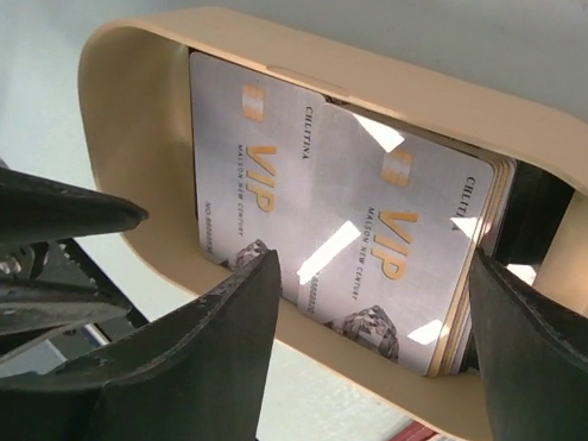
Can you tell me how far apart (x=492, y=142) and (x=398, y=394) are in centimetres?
9.8

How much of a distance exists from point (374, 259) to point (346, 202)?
2.1cm

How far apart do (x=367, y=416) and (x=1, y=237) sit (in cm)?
17.5

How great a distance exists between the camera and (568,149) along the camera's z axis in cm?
11.1

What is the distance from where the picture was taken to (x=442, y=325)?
6.30 inches

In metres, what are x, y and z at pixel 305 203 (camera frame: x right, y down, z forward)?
(0.005, -0.006, 0.173)

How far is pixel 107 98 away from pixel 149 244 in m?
0.06

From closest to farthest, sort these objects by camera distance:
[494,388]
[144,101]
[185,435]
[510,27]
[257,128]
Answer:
[185,435]
[494,388]
[510,27]
[257,128]
[144,101]

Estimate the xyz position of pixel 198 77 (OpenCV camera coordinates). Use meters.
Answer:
(-0.031, -0.048, 0.177)

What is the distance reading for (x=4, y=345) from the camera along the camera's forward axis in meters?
0.19

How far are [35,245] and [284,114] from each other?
26.5 cm

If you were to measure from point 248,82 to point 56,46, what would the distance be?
14.4 cm

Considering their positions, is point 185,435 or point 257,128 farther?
point 257,128

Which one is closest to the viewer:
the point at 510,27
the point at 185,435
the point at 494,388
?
the point at 185,435

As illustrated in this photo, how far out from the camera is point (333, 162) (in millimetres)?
158

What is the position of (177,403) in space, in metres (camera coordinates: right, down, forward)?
(-0.016, 0.026, 0.077)

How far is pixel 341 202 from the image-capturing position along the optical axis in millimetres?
163

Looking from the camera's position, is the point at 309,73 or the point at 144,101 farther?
the point at 144,101

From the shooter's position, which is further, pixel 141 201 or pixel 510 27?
pixel 141 201

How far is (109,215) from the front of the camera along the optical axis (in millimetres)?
182

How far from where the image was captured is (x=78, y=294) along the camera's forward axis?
173mm

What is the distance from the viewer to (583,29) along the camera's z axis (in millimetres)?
122

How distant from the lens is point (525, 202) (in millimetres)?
141
